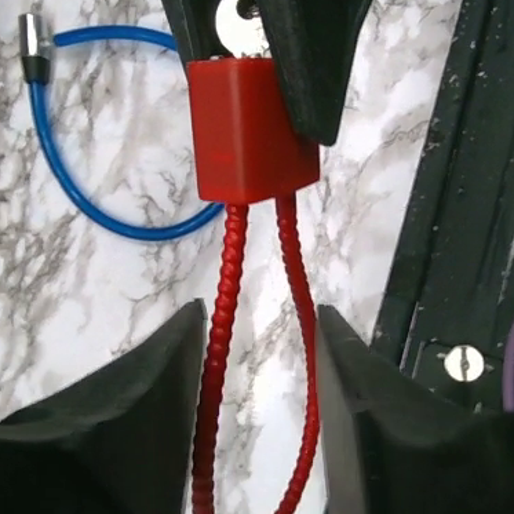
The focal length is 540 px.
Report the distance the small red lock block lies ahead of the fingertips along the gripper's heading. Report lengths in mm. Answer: About 7 mm.
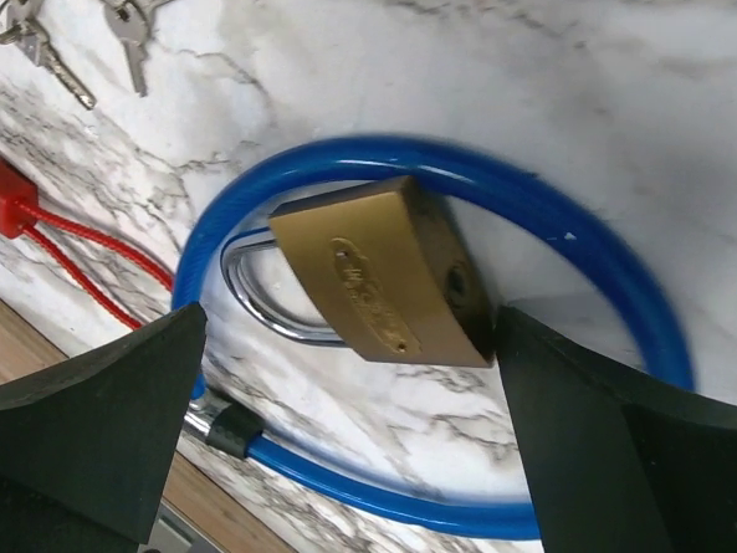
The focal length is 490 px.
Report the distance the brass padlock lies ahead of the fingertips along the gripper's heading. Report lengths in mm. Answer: About 5 mm.
